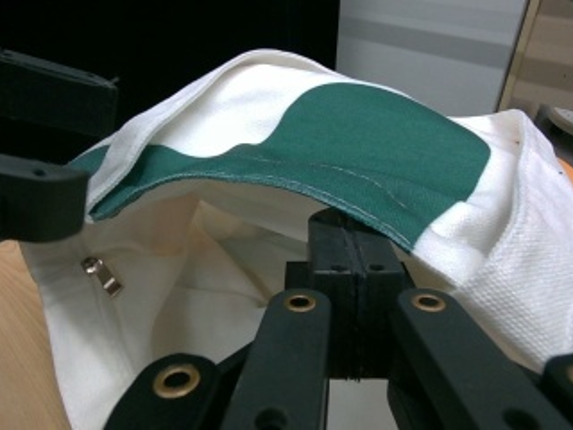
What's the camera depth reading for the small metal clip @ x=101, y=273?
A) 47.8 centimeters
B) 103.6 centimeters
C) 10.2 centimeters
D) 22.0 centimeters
D

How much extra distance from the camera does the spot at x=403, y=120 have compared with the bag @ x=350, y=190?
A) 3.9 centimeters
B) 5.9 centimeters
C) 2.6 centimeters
B

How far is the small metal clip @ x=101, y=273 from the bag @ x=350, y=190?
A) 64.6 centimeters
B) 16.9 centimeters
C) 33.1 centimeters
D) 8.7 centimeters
B

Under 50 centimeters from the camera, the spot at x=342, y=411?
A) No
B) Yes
B

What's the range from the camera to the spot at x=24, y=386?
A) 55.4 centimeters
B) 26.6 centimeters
B

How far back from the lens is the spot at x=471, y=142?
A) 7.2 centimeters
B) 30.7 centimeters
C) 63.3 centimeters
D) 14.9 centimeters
D

